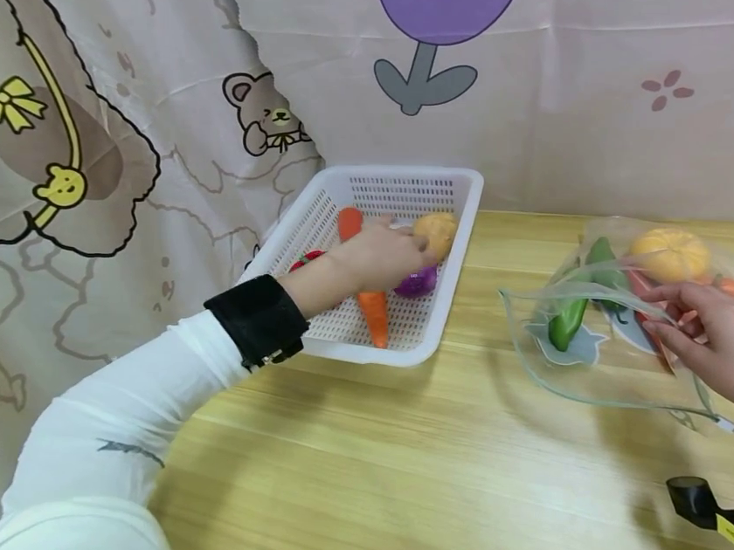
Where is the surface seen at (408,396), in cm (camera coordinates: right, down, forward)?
(5.0, 15.9, 47.0)

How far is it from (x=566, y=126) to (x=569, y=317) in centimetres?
25.6

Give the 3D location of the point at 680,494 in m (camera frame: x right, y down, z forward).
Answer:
(0.226, 0.177, 0.264)

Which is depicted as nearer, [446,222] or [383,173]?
[446,222]

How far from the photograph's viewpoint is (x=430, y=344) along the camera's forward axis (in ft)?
1.311

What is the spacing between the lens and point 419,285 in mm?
530

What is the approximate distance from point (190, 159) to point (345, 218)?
0.233m

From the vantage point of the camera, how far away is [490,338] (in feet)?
1.619

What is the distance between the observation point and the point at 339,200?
0.665 meters

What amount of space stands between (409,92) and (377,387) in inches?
15.72

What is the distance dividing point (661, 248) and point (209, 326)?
495 millimetres

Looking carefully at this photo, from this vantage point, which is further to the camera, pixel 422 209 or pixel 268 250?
pixel 422 209

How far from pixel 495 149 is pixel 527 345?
0.293 metres

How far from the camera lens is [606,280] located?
0.472 metres

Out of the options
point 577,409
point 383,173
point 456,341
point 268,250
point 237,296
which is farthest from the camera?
point 383,173

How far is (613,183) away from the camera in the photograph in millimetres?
514

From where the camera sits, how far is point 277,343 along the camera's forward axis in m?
0.327

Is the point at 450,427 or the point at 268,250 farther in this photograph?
the point at 268,250

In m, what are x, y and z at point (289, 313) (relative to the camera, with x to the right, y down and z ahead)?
(-0.059, 0.033, 0.322)

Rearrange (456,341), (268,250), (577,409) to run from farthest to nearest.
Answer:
(268,250) → (456,341) → (577,409)

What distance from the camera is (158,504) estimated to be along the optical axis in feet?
1.509

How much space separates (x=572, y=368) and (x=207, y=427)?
0.428 metres

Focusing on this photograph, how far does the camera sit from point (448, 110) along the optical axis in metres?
0.490
